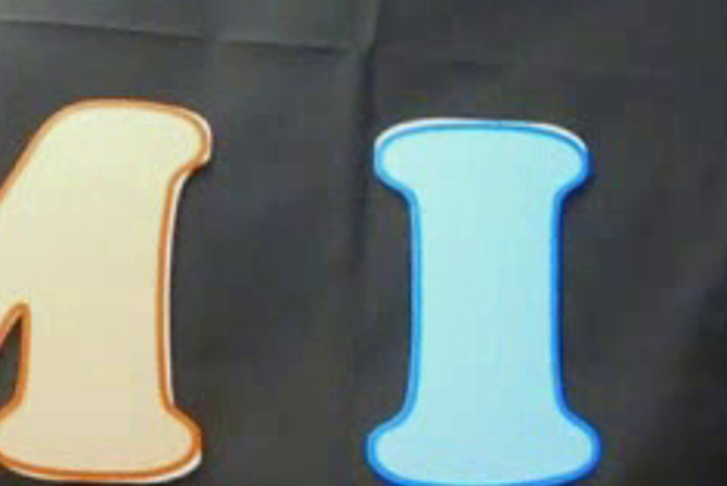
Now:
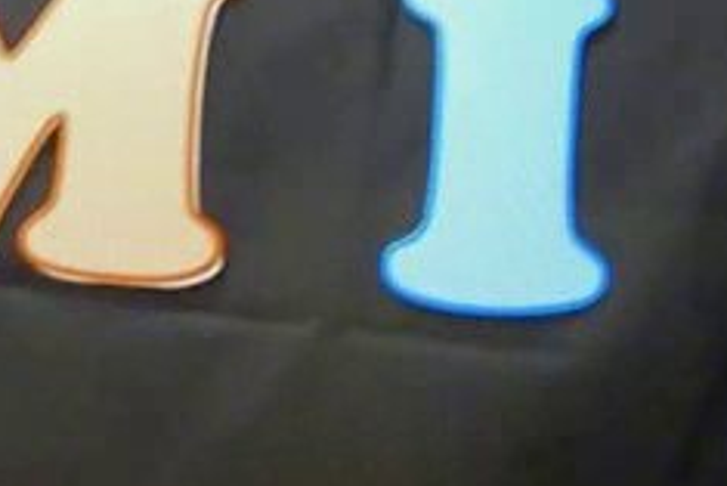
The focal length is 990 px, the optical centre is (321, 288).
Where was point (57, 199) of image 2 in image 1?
[24, 394]
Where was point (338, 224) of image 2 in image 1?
[320, 410]
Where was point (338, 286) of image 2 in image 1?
[324, 474]
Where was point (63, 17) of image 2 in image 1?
[20, 197]
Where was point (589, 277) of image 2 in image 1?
[580, 448]
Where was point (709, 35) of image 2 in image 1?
[687, 186]
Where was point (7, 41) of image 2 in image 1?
out of view
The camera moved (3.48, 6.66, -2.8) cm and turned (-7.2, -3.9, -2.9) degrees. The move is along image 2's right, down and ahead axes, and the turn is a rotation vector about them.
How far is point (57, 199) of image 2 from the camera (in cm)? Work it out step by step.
Match in image 1: (24, 394)
Lens distortion: too large to triangulate
Depth ≈ 78.3 cm
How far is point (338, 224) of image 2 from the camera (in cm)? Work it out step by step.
Match in image 1: (320, 410)
Lens distortion: too large to triangulate
Depth ≈ 79.2 cm
